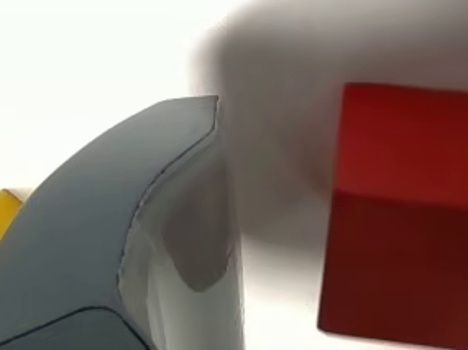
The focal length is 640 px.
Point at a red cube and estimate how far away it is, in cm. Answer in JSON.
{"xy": [440, 221], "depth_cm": 11.4}
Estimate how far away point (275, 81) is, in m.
0.149
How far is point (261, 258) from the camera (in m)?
0.185
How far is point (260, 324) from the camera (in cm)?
20.2
